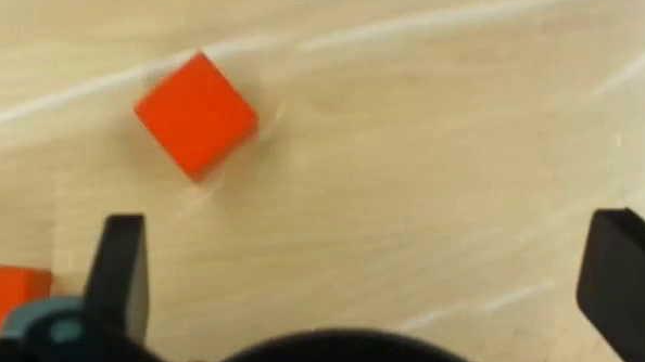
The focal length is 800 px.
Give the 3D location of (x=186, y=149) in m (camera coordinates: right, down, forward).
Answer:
(-0.056, -0.013, 0.325)

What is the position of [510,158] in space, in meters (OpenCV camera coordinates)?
(0.083, -0.010, 0.364)

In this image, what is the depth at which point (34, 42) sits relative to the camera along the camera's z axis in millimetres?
363

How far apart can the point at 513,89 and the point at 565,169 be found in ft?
0.139

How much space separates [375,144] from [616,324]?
0.697ft

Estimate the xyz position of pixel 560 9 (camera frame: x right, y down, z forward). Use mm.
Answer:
(106, -77, 375)

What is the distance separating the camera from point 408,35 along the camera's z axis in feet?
1.211

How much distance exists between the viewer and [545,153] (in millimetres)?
365

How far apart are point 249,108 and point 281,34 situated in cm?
5.4

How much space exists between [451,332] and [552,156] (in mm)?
90

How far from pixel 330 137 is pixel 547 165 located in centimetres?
9.6

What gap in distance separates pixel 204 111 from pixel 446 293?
131mm

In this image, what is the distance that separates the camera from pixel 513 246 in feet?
1.175

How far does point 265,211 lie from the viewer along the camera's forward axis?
353 millimetres

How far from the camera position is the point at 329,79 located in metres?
0.364

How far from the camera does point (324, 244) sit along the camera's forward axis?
1.155 ft

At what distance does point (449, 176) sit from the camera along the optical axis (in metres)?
0.361

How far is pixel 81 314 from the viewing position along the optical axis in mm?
113
